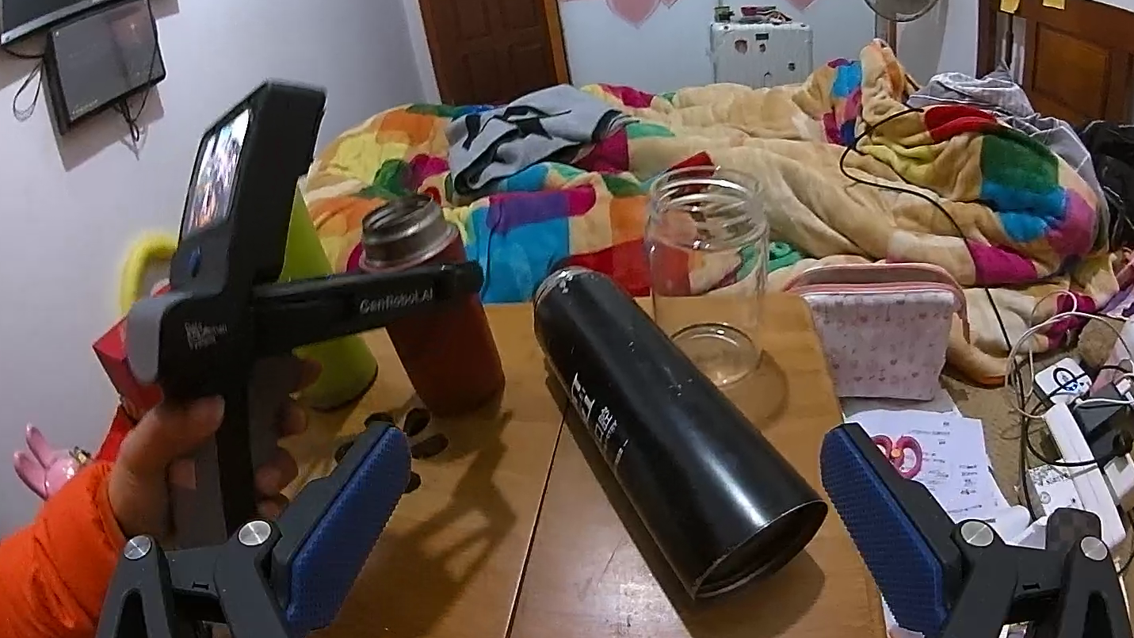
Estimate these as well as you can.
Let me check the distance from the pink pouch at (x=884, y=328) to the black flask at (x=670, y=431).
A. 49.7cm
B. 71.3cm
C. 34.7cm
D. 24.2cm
C. 34.7cm
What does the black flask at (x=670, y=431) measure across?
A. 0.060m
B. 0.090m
A. 0.060m
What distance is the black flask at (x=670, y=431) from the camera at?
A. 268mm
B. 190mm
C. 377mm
B. 190mm
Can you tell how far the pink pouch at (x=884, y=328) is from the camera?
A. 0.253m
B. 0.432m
B. 0.432m
